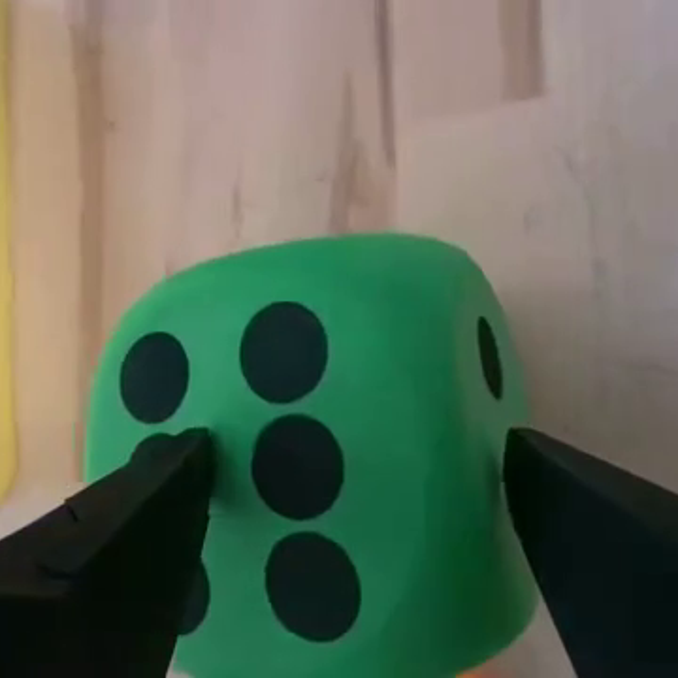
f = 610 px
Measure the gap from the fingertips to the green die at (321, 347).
About 2 centimetres.
